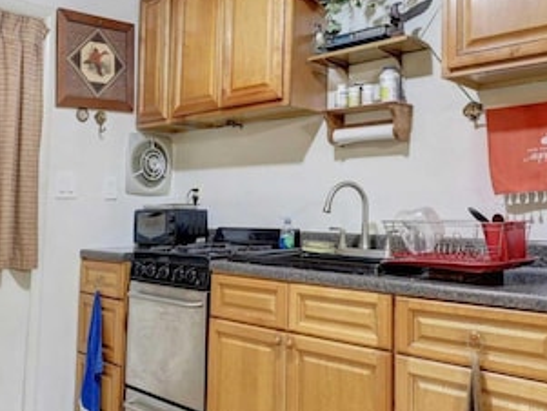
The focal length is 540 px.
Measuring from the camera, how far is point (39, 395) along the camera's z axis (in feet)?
8.57

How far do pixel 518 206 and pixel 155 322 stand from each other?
5.03 feet

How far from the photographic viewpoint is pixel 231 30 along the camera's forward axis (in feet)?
8.46

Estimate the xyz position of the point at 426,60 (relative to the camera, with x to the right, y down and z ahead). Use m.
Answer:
(0.63, -0.61, 2.33)

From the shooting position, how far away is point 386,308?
1681 millimetres

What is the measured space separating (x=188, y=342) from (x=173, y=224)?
30.9 inches

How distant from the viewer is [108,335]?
2.59 m

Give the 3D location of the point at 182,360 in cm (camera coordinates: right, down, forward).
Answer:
(-39, 65, 222)

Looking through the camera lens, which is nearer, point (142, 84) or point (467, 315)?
point (467, 315)

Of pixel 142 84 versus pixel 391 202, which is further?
pixel 142 84

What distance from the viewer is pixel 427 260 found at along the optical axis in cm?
175

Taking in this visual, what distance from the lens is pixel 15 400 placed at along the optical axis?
2.53 m

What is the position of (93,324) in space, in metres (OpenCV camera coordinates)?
(-0.90, 0.59, 2.59)

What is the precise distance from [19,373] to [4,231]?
0.72 meters

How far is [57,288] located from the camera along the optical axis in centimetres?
270

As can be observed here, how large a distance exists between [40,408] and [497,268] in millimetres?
2240

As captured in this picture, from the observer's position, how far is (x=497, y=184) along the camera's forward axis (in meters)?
2.09

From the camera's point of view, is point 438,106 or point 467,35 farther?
point 438,106

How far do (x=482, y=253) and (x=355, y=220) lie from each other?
801mm

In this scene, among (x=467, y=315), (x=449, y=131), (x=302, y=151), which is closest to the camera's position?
(x=467, y=315)

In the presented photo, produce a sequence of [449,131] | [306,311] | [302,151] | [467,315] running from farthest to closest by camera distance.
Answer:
1. [302,151]
2. [449,131]
3. [306,311]
4. [467,315]

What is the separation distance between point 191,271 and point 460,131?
1.23 m

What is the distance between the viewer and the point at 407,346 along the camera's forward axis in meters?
1.64
